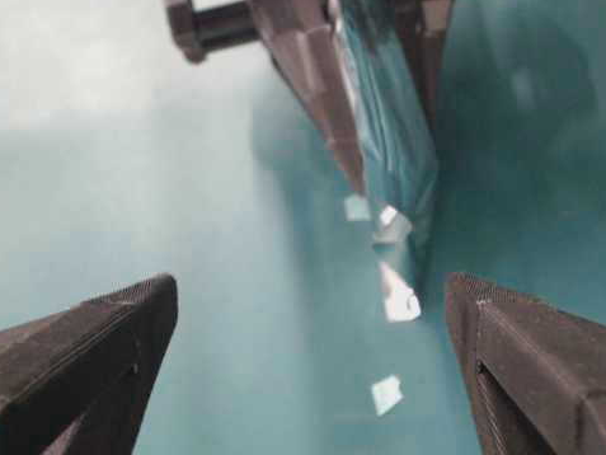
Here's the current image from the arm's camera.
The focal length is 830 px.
The surface at (485, 383): less than 2 in from camera? Answer in JSON.

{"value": false}

is the surface at (524, 434) more distant from the lens than the surface at (496, 281)
Answer in JSON.

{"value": false}

Estimate depth: the surface at (23, 242). (Unit: inches) Answer in JSON.

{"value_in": 16.5}

How much distance separates the camera from the surface at (26, 83) in inches? Answer in JSON.

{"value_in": 17.8}

Given 10 in, is the surface at (92, 432) nearer the camera than that? Answer in JSON.

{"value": true}

